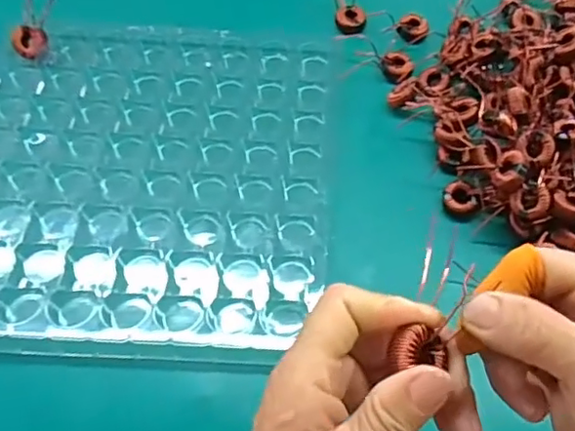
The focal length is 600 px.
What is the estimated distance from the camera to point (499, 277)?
240 millimetres

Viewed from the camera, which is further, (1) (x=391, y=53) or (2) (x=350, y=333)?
(1) (x=391, y=53)

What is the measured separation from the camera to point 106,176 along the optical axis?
0.466m

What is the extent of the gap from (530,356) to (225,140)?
317mm

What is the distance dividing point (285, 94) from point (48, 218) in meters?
0.203

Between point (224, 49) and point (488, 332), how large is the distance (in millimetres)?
377

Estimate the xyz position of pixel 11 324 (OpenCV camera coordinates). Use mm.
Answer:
(-170, 69, 398)

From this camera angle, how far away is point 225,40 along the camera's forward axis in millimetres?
527

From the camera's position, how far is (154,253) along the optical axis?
42.4cm

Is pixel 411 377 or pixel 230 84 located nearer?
pixel 411 377

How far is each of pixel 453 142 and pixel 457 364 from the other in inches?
9.46

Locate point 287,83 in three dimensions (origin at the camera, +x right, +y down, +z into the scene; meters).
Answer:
(0.003, -0.110, 0.507)

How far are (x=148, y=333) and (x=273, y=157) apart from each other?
0.532 feet

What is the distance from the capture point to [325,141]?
1.553 feet

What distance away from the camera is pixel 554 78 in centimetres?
45.0

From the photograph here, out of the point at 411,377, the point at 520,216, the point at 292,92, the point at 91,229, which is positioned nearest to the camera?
the point at 411,377

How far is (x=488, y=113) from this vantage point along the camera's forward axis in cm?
42.4

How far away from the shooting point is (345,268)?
41.8cm

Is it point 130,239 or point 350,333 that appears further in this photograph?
point 130,239

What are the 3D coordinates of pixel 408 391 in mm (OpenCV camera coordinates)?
(46, 66, 216)

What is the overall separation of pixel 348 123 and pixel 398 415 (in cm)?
30.5

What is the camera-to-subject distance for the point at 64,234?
1.436ft

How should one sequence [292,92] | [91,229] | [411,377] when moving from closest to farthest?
[411,377]
[91,229]
[292,92]
